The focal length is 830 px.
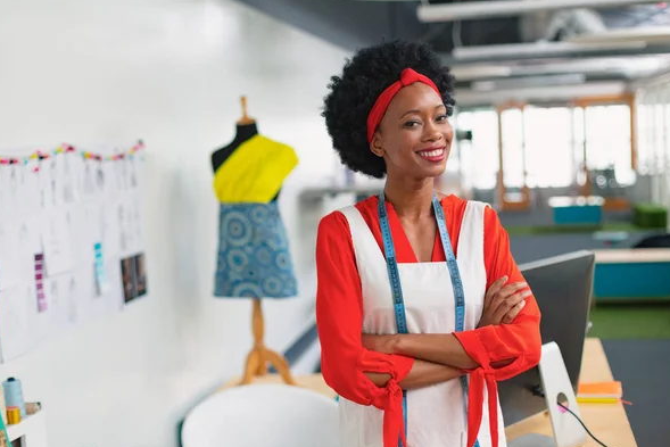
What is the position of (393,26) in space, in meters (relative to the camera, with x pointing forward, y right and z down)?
(11.85, 0.83, -2.81)

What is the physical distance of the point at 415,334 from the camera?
6.30ft

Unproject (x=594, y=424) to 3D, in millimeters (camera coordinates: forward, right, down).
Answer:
(2889, 903, 701)

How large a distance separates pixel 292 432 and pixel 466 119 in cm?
1833

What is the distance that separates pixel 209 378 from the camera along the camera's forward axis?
177 inches

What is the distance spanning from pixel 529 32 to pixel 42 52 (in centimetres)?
1000

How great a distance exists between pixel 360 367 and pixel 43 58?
1.71 meters

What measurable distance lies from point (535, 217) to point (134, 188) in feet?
53.4

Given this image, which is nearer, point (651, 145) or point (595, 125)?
point (651, 145)

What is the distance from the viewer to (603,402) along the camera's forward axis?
312cm

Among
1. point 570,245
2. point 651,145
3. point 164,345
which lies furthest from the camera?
point 651,145

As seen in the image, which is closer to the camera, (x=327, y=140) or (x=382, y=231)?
(x=382, y=231)

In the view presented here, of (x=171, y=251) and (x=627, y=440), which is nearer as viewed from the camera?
(x=627, y=440)

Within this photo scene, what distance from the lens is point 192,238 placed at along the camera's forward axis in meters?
4.31

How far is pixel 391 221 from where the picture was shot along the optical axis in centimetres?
200

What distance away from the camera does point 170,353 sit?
13.0 ft

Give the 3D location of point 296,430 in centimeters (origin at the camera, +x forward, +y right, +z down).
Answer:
(298, -14, 74)

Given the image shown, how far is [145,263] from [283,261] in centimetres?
73

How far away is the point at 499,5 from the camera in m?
7.40

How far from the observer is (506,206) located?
20.6m

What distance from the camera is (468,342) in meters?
1.91

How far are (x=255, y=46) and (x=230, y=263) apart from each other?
6.83ft

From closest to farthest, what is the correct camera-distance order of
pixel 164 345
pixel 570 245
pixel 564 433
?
pixel 564 433 → pixel 164 345 → pixel 570 245
